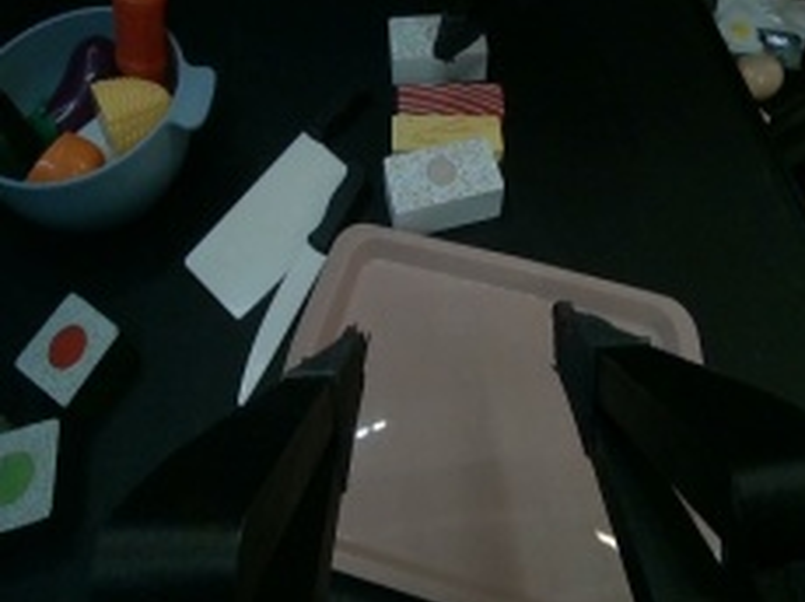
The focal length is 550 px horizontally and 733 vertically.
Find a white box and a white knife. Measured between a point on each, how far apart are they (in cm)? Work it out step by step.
White box: pixel (449, 183), depth ≈ 35.8 cm
White knife: pixel (302, 271), depth ≈ 34.0 cm
Difference in the image plane ≈ 10.0 cm
Depth difference = 35.8 − 34.0 = 1.8 cm
Straight-line distance = √(difference in the image plane² + depth difference²) = √(10.0² + 1.8²) = 10.2 cm
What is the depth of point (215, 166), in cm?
37.7
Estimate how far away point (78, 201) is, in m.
0.30
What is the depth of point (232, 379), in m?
0.31
